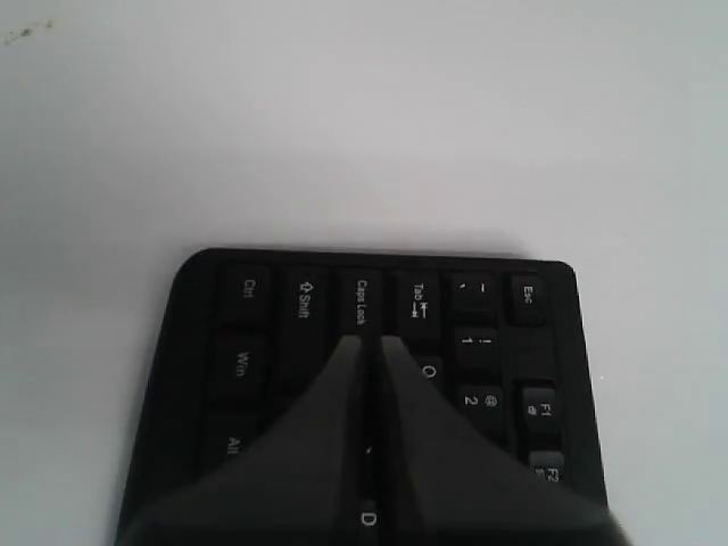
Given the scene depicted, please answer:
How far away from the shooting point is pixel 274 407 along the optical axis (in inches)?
6.72

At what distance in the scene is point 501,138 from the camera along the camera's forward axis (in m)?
0.241

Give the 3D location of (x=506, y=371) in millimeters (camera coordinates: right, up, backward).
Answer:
(47, -40, -182)

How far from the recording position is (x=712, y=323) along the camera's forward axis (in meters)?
0.219

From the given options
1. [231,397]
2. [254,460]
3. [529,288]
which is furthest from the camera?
[529,288]

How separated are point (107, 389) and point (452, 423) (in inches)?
5.59

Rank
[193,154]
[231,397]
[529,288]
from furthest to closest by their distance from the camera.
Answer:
[193,154]
[529,288]
[231,397]

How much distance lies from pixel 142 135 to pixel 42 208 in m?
0.045

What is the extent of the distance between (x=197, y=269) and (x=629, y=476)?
16.3cm

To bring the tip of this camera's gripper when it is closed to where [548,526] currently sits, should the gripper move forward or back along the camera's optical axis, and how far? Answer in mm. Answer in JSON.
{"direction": "back", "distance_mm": 68}

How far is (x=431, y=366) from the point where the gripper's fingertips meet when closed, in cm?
6.2

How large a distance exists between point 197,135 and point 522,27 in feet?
0.519

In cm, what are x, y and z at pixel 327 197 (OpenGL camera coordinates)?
(-1.4, 2.1, -22.0)

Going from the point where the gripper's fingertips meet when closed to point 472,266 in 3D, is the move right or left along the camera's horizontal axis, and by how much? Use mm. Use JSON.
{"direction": "right", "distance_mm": 37}

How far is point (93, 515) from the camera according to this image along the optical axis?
0.170 m

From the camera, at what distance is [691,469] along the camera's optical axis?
0.646ft

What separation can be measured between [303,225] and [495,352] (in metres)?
0.085

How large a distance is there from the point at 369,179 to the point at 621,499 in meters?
0.145

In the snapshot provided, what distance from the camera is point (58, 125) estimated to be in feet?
0.715

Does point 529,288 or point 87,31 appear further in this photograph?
point 87,31

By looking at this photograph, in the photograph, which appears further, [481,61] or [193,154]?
[481,61]

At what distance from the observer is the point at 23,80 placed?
0.224 metres

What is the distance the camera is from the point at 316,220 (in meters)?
0.216

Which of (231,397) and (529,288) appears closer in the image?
(231,397)

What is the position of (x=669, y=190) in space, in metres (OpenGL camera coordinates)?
(0.130, 0.025, -0.240)

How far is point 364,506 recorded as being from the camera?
162 millimetres

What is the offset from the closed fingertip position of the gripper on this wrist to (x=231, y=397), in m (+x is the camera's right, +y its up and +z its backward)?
(-0.042, -0.011, -0.051)
